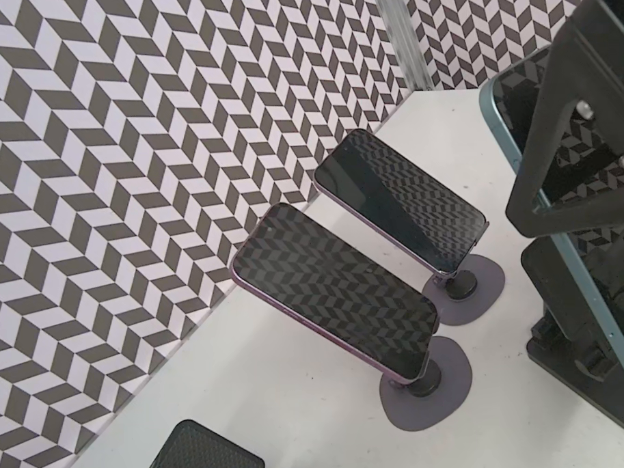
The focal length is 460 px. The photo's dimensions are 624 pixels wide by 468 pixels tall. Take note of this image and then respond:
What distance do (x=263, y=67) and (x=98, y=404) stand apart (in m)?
0.435

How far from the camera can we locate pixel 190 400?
527 millimetres

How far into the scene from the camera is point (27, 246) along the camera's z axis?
0.544 meters

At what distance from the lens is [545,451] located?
0.285 meters

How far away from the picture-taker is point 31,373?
1.825 ft

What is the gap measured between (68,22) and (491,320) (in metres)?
0.491

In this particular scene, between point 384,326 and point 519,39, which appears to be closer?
point 384,326

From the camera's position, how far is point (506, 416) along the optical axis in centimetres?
31.7

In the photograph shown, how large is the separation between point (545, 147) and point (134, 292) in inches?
21.45

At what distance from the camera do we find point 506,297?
15.43 inches

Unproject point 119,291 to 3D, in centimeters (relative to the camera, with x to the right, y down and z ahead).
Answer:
(-20.4, 6.5, 59.5)

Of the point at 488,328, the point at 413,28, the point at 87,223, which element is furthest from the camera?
the point at 413,28

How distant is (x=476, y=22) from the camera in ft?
2.288

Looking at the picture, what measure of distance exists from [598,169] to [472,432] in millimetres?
242

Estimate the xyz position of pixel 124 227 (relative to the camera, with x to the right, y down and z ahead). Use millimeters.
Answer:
(-196, -2, 592)

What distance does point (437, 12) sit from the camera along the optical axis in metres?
0.737

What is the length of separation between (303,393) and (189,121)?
345 millimetres

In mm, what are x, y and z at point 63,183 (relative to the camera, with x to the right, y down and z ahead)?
(-237, -44, 556)

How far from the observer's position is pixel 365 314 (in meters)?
0.330

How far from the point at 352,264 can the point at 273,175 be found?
373mm

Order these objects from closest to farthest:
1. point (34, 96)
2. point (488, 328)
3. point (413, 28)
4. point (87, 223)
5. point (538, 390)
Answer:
point (538, 390)
point (488, 328)
point (34, 96)
point (87, 223)
point (413, 28)

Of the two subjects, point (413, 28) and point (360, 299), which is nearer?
point (360, 299)

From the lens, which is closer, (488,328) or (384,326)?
(384,326)
